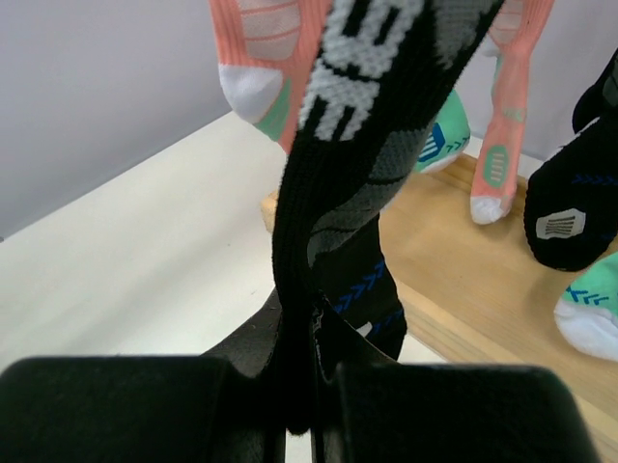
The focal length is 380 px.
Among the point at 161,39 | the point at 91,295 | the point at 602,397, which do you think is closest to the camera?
the point at 602,397

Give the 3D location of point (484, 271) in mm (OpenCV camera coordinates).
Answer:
(198, 42, 425)

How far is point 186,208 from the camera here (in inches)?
21.71

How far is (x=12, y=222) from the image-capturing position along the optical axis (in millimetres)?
606

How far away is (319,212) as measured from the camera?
0.09m

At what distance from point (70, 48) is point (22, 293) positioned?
1.187ft

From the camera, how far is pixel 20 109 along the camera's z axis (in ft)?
1.79

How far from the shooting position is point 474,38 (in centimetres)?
6.2

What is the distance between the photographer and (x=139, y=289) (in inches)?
18.07

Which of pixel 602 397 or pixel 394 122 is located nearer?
pixel 394 122

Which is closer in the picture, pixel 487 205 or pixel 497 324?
pixel 497 324

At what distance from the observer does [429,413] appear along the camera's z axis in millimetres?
31

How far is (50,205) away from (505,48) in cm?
70.0

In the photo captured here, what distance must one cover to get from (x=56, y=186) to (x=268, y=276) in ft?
1.43

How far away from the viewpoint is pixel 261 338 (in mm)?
90

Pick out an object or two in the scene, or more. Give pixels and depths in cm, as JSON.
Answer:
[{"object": "sock", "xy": [348, 193], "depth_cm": 8.9}]

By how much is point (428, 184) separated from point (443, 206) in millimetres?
46

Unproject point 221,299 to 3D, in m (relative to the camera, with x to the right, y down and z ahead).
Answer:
(-0.101, 0.075, 0.438)
